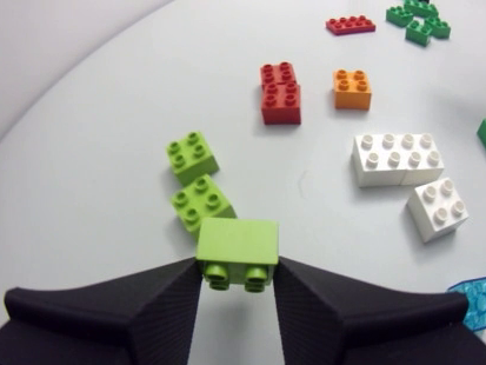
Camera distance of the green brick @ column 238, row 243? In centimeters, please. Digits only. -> 10.3
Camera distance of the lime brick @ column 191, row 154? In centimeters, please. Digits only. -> 19.5
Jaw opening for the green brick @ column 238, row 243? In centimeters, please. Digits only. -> 3.1
